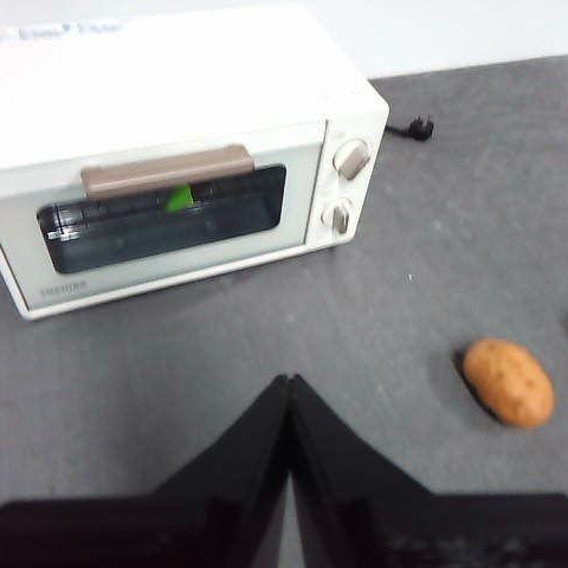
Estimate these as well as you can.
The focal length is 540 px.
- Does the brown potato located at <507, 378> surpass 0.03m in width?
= Yes
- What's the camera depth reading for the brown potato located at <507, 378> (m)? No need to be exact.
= 0.50
